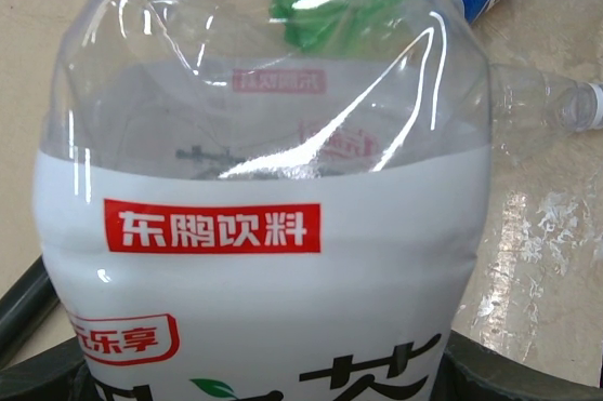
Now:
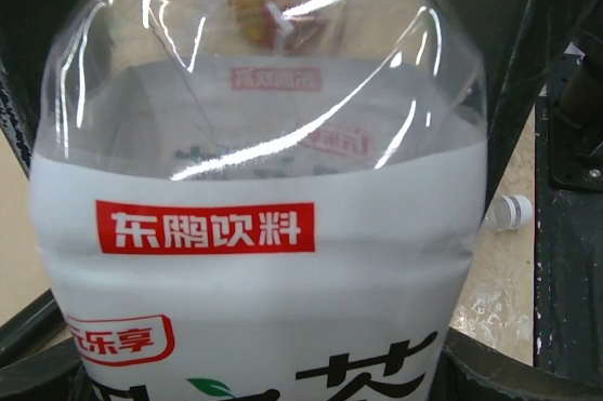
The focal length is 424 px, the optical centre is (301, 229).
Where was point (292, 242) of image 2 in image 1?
moved
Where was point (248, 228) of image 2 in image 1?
moved
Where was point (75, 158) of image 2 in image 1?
moved
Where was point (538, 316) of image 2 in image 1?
out of view
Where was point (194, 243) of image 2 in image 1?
moved
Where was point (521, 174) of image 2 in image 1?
out of view
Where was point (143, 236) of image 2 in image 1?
moved
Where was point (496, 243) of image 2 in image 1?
[576, 142]
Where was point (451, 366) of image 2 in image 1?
on the gripper
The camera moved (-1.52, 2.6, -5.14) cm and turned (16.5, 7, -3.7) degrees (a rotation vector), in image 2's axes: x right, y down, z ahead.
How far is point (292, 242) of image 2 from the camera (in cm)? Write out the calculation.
Match in image 1: it moved, so can't triangulate
Estimated depth ≈ 5.3 cm
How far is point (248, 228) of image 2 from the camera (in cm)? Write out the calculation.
Match in image 1: it moved, so can't triangulate
Estimated depth ≈ 5.2 cm
